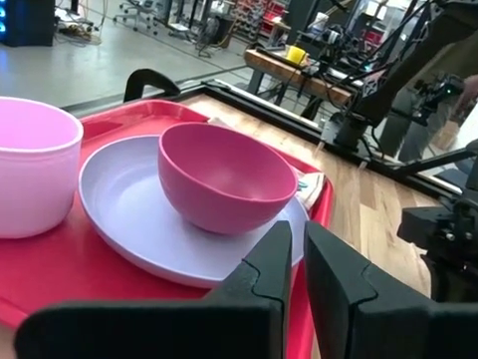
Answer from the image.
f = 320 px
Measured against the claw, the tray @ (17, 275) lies left.
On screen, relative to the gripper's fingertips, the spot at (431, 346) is lower.
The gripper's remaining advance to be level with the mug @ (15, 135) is 17.9 centimeters.
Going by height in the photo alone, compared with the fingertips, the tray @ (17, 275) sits lower.
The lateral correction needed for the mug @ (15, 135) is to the left.
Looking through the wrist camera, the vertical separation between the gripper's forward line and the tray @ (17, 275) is 9.3 centimeters down.
